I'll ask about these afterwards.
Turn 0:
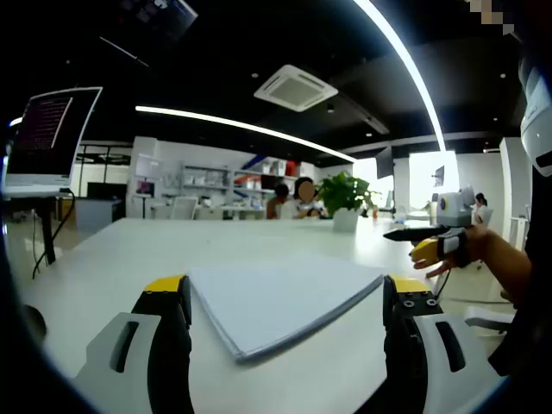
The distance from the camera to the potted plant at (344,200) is 92 centimetres.
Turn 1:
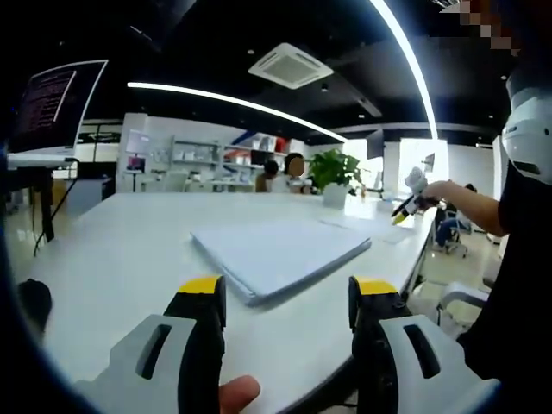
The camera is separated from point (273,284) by 17 centimetres.
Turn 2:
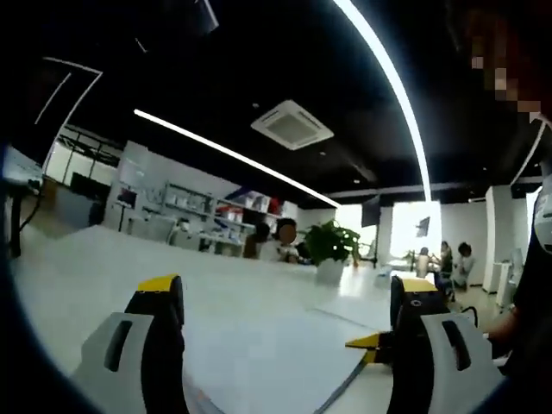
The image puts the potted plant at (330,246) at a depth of 87 centimetres.
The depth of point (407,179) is 391 centimetres.
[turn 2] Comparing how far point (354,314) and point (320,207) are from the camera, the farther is point (320,207).
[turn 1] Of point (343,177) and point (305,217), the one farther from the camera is point (343,177).
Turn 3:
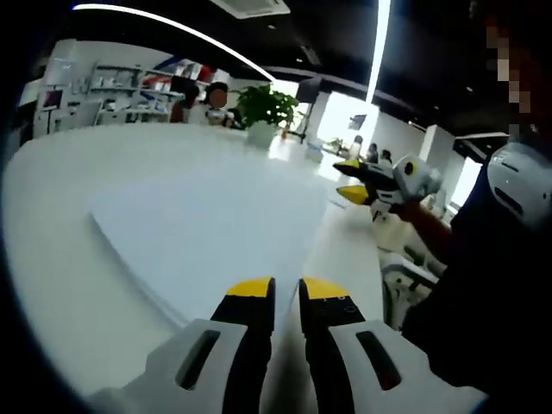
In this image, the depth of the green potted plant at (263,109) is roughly 77 centimetres.
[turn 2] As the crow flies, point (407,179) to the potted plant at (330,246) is 429 centimetres.
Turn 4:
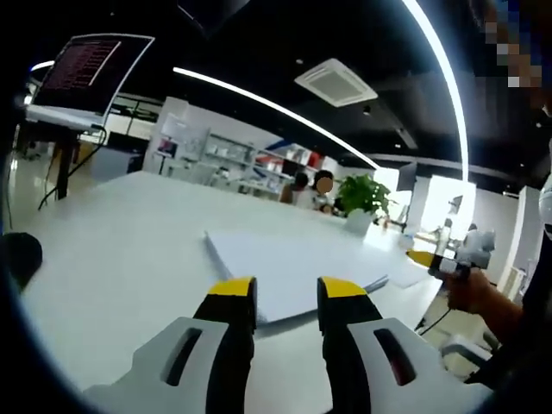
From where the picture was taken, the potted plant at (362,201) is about 90 centimetres away.
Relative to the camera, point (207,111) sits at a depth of 448 centimetres.
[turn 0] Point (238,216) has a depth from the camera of 436 centimetres.
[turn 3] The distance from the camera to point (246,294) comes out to 8 centimetres.
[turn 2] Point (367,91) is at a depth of 180 centimetres.
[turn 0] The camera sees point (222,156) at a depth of 533 centimetres.
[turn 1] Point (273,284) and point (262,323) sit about 5 centimetres from each other.
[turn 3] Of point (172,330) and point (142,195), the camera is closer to point (172,330).
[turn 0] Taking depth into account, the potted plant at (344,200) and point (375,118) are 345 centimetres apart.
